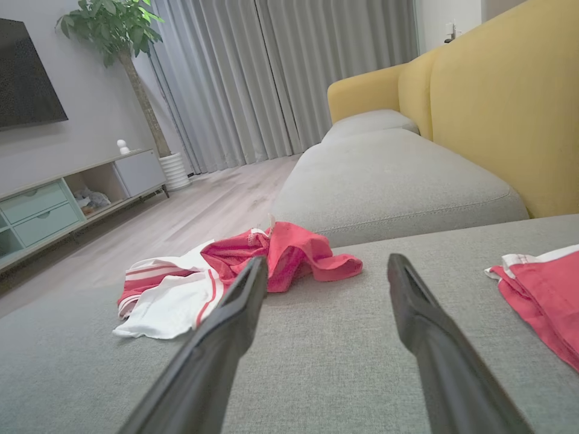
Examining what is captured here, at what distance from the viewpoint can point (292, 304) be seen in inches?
11.77

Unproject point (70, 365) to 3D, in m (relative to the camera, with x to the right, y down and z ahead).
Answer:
(-0.222, 0.151, 0.309)

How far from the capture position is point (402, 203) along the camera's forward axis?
56.8 centimetres

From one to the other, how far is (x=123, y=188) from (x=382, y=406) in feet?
9.366

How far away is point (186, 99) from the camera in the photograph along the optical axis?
150.00 inches

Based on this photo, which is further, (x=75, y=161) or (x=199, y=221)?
(x=75, y=161)

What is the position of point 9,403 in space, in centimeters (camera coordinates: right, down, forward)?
(-26.3, 17.5, 28.0)

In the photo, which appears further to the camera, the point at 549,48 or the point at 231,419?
the point at 549,48

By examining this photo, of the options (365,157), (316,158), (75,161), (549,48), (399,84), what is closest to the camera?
(549,48)

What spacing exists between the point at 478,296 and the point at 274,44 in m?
3.695

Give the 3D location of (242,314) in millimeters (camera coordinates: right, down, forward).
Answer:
(-13, 27, 82)

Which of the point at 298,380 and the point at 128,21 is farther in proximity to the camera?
the point at 128,21

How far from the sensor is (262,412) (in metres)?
0.194

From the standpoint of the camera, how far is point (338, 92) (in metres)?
2.680

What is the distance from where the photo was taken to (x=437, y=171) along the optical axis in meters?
0.655

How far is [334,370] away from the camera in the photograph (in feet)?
0.681

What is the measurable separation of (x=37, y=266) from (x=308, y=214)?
7.503ft

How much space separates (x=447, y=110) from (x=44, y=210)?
2.340m

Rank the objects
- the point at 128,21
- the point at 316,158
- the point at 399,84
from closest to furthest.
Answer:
the point at 316,158 → the point at 399,84 → the point at 128,21

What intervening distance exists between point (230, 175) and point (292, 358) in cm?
333.7

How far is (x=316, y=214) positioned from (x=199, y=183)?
3053mm

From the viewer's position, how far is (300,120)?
361.1 cm

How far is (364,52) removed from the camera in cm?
320.2
